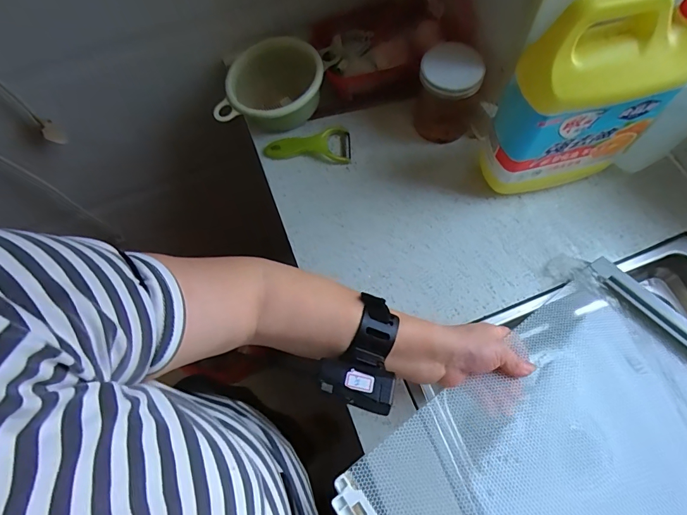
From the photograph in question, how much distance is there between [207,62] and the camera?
2.009ft

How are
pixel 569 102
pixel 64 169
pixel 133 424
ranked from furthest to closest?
1. pixel 64 169
2. pixel 569 102
3. pixel 133 424

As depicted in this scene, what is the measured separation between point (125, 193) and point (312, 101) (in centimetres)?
49.8

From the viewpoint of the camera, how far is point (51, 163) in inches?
28.77

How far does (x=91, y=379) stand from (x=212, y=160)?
0.693 meters

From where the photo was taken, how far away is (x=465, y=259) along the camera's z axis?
1.737 ft

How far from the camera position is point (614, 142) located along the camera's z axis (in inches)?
18.56

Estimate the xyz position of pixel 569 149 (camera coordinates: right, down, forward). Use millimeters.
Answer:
(274, -131, 467)

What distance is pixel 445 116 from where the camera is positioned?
0.581m

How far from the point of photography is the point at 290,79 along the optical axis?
622 millimetres

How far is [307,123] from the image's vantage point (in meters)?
0.619

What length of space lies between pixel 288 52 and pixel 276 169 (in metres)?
0.174

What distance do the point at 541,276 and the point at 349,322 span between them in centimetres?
29.7

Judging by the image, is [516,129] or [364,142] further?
[364,142]

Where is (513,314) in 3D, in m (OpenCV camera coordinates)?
(0.218, 0.072, 0.500)

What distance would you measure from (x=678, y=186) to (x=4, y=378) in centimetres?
73.5

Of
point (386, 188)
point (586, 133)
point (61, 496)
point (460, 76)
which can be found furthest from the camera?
point (386, 188)

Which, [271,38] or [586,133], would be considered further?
[271,38]

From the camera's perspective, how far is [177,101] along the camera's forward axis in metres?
0.680

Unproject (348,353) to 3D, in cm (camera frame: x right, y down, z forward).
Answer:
(0.6, 8.8, 36.7)

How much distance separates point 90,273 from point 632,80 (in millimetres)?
476

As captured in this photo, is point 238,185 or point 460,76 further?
point 238,185

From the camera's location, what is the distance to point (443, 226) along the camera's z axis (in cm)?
54.9
